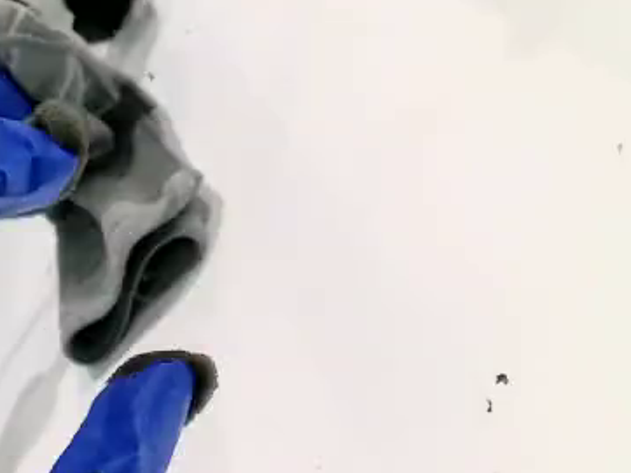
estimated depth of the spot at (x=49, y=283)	415 millimeters
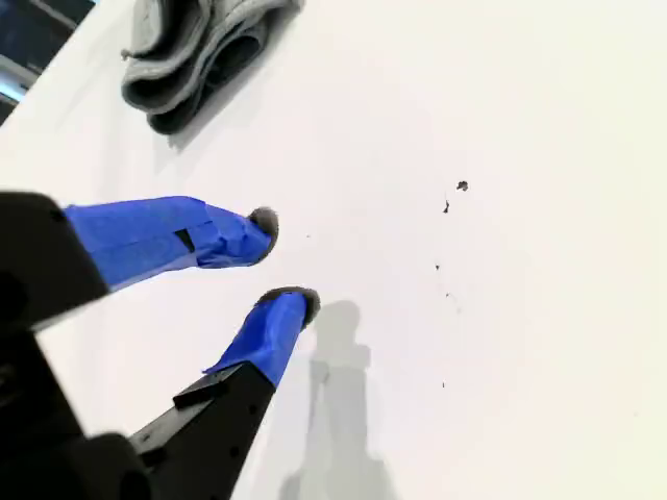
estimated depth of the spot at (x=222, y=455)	83 millimeters
